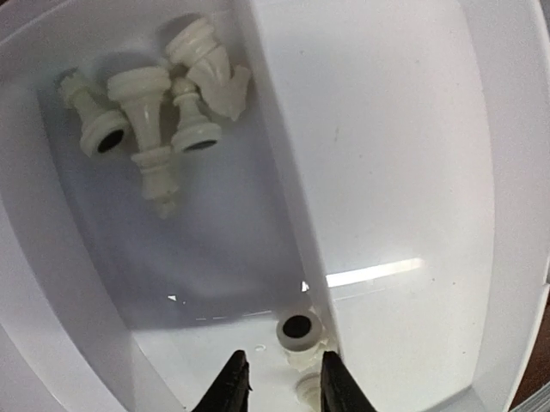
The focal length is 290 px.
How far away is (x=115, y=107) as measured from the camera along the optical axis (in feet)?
0.235

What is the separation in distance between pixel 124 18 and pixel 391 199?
11.8 cm

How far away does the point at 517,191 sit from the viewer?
0.329 feet

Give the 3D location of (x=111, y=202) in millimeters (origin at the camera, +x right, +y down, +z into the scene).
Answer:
(-60, -4, 89)

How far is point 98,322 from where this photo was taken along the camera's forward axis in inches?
3.35

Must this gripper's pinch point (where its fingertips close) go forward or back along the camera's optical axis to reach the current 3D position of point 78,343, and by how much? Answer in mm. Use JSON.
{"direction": "back", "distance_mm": 23}

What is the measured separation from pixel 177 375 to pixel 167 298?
0.043 meters

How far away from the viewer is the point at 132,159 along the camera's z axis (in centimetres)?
7.8

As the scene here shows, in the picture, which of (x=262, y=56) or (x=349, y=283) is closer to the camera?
(x=262, y=56)

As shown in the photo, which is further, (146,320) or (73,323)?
(146,320)

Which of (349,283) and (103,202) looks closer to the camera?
(103,202)

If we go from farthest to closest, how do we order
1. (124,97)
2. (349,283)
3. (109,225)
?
(349,283) → (109,225) → (124,97)

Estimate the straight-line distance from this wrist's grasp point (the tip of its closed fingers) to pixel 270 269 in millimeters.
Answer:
36

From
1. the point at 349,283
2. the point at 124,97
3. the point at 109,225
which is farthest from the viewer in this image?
the point at 349,283

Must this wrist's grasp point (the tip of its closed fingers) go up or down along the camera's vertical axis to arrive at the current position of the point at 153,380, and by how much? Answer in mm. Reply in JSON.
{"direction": "down", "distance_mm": 21}

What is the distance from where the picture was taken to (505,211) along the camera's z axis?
111mm

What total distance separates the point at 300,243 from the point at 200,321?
51 millimetres

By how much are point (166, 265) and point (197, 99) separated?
0.193 ft

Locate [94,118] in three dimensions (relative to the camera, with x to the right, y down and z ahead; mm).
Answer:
(-56, -28, 69)

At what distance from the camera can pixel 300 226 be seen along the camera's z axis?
0.337 feet

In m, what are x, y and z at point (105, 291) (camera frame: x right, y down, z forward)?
(-0.070, 0.030, 0.096)

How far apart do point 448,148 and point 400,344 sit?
98 millimetres

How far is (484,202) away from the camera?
0.381ft

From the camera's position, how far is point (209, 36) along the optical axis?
0.070m

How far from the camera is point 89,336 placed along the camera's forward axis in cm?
7.7

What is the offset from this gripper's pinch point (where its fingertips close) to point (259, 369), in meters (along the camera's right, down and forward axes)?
(-0.012, 0.017, 0.025)

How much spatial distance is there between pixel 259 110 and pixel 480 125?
98 mm
